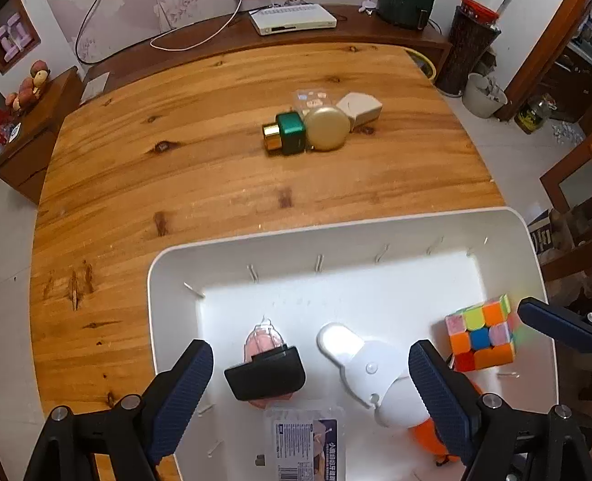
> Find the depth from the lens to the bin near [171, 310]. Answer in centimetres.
18.6
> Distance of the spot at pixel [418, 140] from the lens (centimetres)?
32.1
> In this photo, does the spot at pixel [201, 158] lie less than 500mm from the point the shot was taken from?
Yep.
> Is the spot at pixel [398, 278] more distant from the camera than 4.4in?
Yep.
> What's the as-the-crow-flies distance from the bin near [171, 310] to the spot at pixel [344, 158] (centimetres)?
23.5
